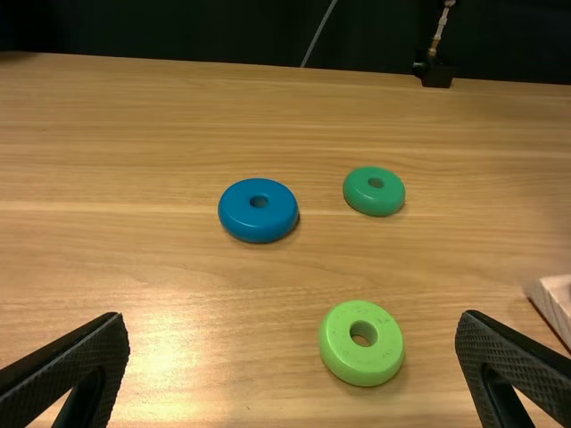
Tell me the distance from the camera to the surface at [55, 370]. 2.4 in
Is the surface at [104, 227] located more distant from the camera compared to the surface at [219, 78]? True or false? False
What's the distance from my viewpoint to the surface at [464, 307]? 10.0 in
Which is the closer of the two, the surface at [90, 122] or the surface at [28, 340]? The surface at [28, 340]
